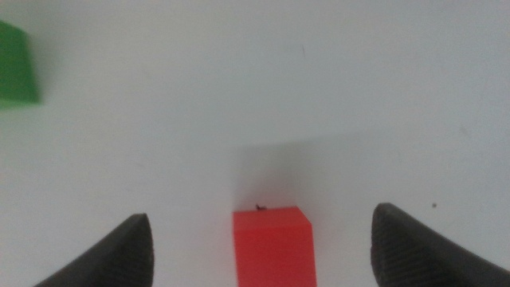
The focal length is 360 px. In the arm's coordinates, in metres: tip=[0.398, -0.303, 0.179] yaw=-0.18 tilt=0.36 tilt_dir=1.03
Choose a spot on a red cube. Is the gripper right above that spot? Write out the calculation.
Red cube: pixel (273, 237)
Spot straight below the gripper: (238, 185)
Gap right in the picture ≈ 0.017 m
Gap up in the picture ≈ -0.027 m
Picture right, in the arm's axes = (cos(yaw), sin(yaw)) = (cos(-0.18), sin(-0.18)) = (0.984, -0.179)
Picture up, in the arm's axes = (-sin(yaw), cos(yaw)) = (0.179, 0.984)
Move = gap right · picture right + gap up · picture up = 0.017 · (0.984, -0.179) + (-0.027) · (0.179, 0.984) = (0.012, -0.030) m
Goal = tip + move = (0.398, -0.303) + (0.012, -0.030) = (0.410, -0.333) m
Distance to move = √(0.012² + (-0.030)²) = 0.032 m
Lined up (within 0.02 m)? 0.032 ≥ 0.02, so no
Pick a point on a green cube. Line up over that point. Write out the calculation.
Green cube: pixel (18, 88)
Spot straight below the gripper: (238, 185)
Gap right in the picture ≈ -0.132 m
Gap up in the picture ≈ 0.066 m
Picture right, in the arm's axes = (cos(yaw), sin(yaw)) = (cos(-0.18), sin(-0.18)) = (0.984, -0.179)
Picture up, in the arm's axes = (-sin(yaw), cos(yaw)) = (0.179, 0.984)
Move = gap right · picture right + gap up · picture up = -0.132 · (0.984, -0.179) + 0.066 · (0.179, 0.984) = (-0.118, 0.089) m
Goal = tip + move = (0.398, -0.303) + (-0.118, 0.089) = (0.280, -0.214) m
Distance to move = √((-0.118)² + 0.089²) = 0.148 m
Lined up before the move (within 0.02 m)? 0.148 ≥ 0.02, so no
